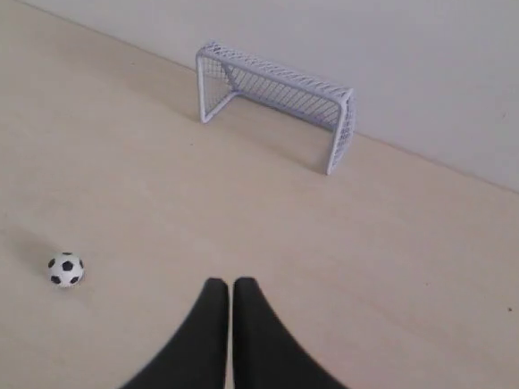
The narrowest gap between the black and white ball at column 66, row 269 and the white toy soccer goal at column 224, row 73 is 26.2 cm.
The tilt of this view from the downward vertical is 40 degrees.
